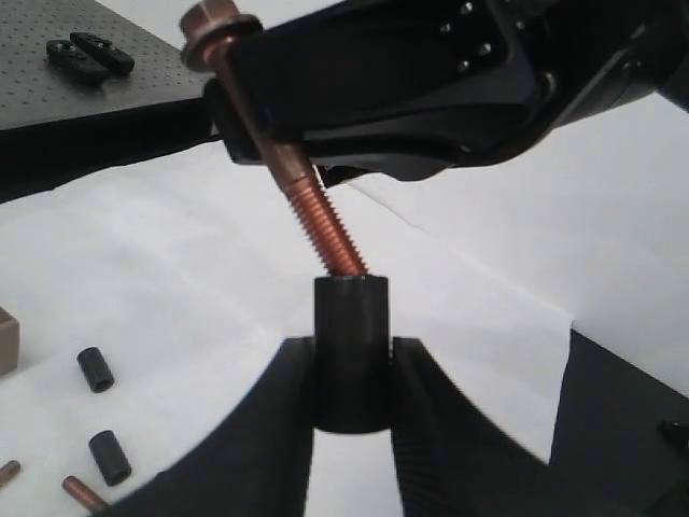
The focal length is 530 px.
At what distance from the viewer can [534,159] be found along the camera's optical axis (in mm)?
711

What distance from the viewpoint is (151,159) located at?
72.1 centimetres

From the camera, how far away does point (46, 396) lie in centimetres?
40.7

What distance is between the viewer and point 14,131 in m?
0.577

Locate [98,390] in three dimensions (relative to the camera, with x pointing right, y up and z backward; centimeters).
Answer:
(-19.3, -12.1, -42.1)

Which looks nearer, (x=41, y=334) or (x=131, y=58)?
(x=41, y=334)

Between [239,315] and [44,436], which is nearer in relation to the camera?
[44,436]

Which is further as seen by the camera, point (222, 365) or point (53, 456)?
point (222, 365)

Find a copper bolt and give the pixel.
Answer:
(282, 162)

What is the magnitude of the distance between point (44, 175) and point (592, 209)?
2.229 ft

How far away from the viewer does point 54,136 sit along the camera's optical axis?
2.044 ft

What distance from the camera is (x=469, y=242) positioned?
0.803 metres

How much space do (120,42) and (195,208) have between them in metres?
0.372

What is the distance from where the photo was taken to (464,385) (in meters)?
0.579

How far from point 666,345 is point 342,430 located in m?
0.762

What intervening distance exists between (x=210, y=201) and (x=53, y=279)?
0.230m

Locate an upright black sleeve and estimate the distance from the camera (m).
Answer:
(352, 367), 0.112 m

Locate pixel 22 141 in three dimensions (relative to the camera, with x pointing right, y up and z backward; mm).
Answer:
(-355, 104, -591)

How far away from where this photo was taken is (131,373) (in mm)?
449
